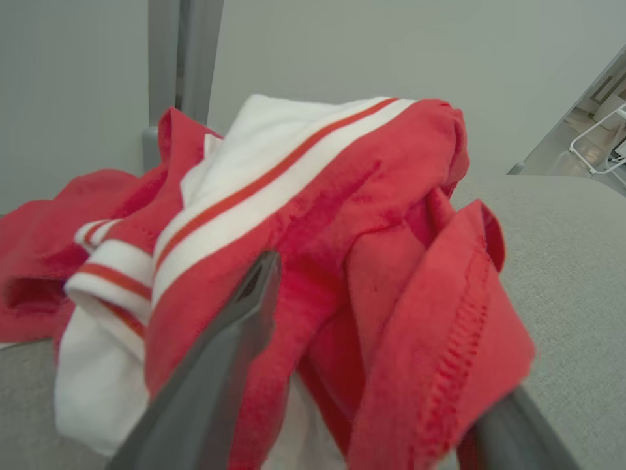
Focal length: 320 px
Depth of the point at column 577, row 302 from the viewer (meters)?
0.266

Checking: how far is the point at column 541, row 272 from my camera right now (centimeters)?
28.2

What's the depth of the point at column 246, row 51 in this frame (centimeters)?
43.4

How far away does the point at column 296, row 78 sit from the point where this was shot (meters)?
0.487

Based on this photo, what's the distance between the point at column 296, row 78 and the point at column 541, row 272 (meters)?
0.418

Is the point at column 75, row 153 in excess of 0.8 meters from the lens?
No.

